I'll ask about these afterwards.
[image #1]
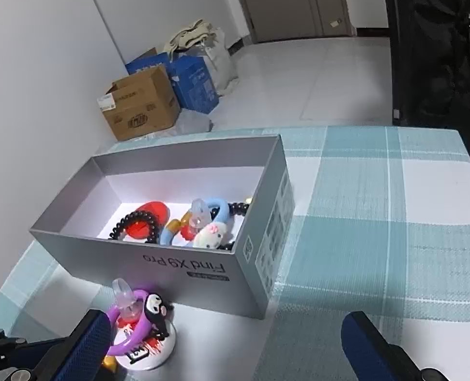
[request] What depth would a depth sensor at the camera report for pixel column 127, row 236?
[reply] 0.245 metres
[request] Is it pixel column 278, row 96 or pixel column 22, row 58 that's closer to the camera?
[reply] pixel column 22, row 58
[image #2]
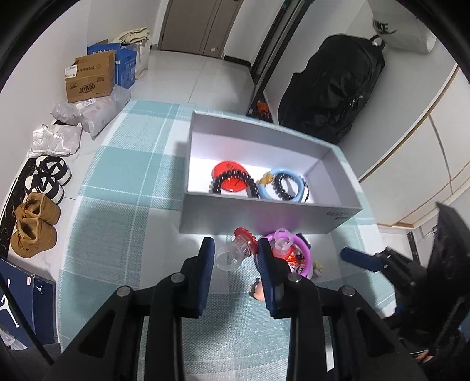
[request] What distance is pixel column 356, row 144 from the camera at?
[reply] 0.441 metres
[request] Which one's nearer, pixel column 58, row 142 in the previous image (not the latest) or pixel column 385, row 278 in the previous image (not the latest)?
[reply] pixel column 385, row 278 in the previous image (not the latest)
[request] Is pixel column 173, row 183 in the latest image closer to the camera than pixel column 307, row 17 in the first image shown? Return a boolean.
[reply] true
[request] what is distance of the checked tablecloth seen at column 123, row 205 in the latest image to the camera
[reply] 0.144 metres
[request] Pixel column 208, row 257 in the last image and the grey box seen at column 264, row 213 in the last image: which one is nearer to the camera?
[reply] pixel column 208, row 257 in the last image
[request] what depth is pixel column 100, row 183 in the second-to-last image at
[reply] 0.266 metres
